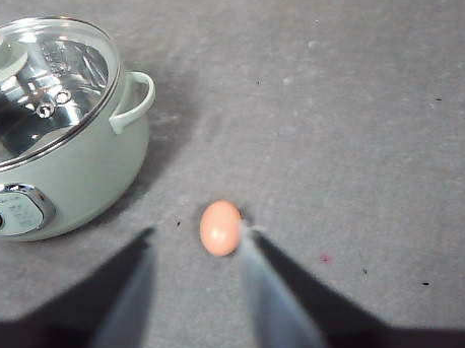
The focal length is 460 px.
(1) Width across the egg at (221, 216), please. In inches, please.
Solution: 1.6 in.
